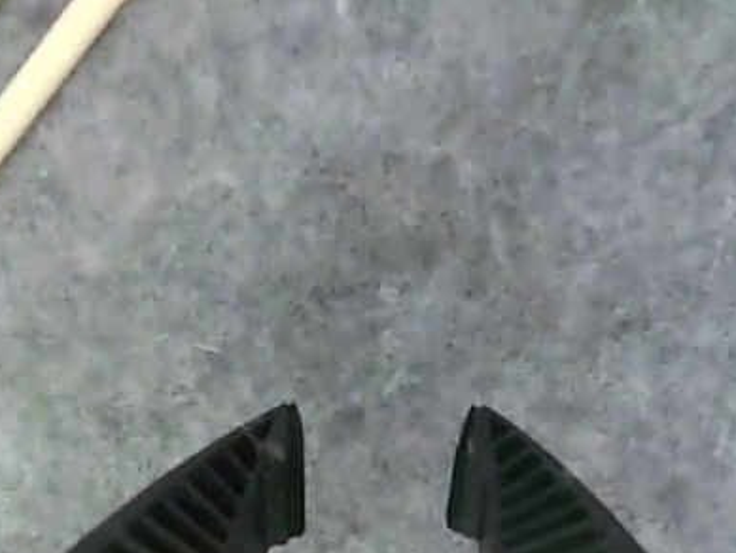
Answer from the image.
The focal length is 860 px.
* **point (x=233, y=23) z distance from camera (mm):** 133
* **point (x=630, y=48) z distance from camera (mm):** 137
* **point (x=207, y=277) z distance from camera (mm):** 136
* **point (x=269, y=254) z distance from camera (mm):** 136
